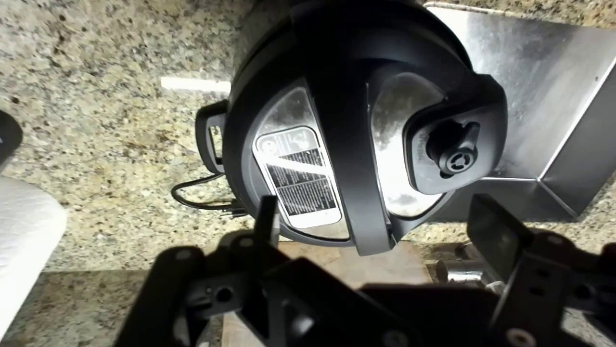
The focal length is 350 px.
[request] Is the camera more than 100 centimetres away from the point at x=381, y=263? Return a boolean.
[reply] False
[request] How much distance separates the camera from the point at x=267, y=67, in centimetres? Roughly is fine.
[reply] Roughly 25 centimetres.
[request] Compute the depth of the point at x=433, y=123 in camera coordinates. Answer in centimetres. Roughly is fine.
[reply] About 25 centimetres from the camera.
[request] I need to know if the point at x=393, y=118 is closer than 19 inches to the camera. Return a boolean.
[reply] True
